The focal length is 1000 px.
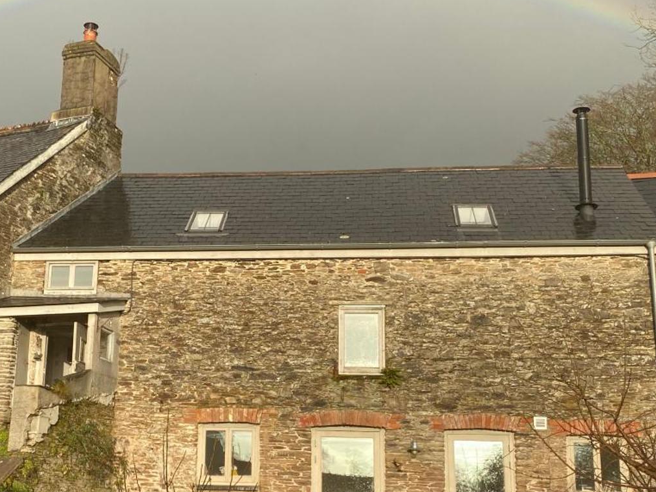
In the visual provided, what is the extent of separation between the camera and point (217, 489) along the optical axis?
17.4 m

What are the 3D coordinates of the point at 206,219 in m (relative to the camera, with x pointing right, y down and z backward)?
(-2.49, -0.54, -20.46)

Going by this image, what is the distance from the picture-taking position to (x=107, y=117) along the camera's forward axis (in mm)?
24638

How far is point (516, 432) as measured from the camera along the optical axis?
17.4m

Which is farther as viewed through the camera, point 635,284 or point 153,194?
point 153,194

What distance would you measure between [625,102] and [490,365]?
17.9 meters

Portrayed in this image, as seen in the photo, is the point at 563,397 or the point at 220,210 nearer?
the point at 563,397

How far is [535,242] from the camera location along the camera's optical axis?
18267 mm

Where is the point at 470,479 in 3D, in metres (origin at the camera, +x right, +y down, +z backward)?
(2.43, 4.02, -17.32)

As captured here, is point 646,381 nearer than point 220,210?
Yes

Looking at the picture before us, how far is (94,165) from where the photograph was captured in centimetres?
2378

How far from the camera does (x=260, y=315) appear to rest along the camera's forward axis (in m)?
18.6

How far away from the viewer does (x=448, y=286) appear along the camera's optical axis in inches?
727

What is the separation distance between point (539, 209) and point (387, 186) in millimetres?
3302

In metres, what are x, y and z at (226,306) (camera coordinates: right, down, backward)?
(-1.90, 1.13, -18.67)

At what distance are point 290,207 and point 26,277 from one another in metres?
5.64

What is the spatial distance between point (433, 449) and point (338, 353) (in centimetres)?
239

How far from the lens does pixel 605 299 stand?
1811 centimetres

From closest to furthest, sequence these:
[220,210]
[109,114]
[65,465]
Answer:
[65,465] < [220,210] < [109,114]

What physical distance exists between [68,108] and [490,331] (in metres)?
12.1

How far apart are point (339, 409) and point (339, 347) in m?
1.15

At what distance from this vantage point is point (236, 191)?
2186cm

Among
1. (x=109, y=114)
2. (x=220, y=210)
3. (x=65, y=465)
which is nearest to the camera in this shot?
(x=65, y=465)
